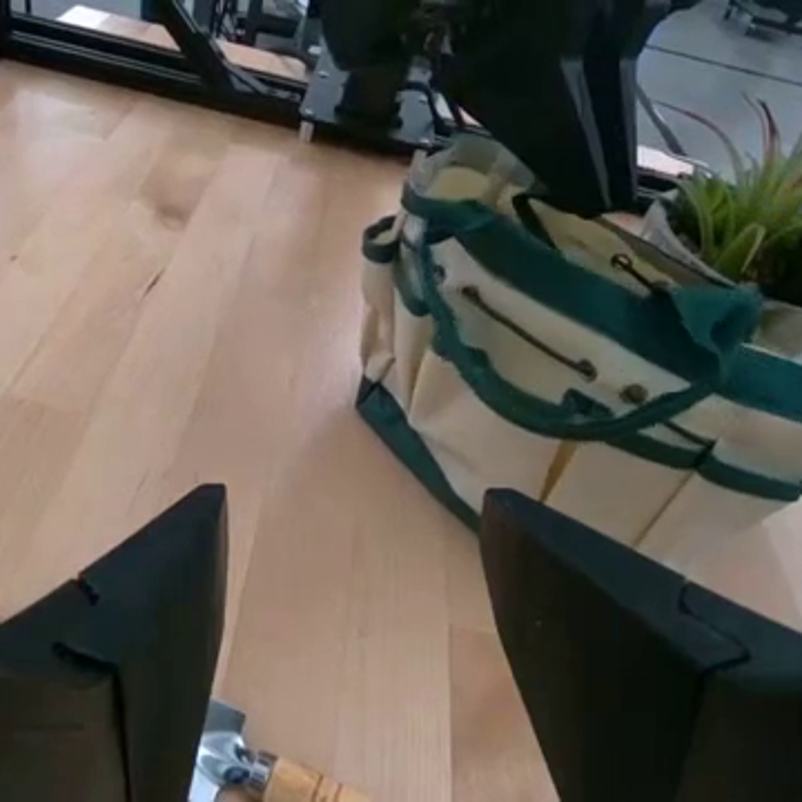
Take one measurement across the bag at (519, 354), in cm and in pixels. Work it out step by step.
Actual span ~ 20.5 cm
Endpoints: (363, 270), (789, 500)
Span in the image = sqrt((789 - 363)**2 + (500 - 270)**2) = 484 px
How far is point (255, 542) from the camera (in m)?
0.334
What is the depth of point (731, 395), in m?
0.247
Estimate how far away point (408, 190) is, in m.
0.313
